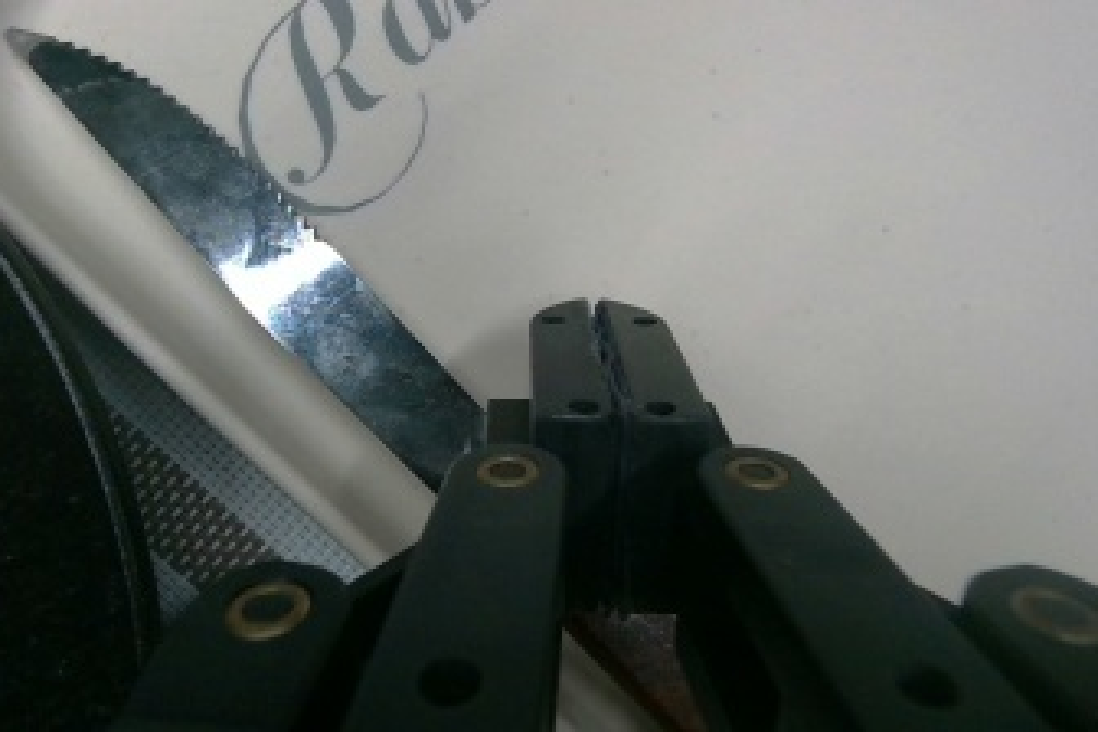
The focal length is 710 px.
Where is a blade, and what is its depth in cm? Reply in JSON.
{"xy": [299, 289], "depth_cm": 10.7}
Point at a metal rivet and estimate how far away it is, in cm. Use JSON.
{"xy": [249, 629], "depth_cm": 5.8}
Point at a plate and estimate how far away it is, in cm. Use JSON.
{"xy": [906, 191], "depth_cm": 12.0}
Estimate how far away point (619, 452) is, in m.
0.08
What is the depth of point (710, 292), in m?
0.11
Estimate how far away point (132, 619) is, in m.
0.08
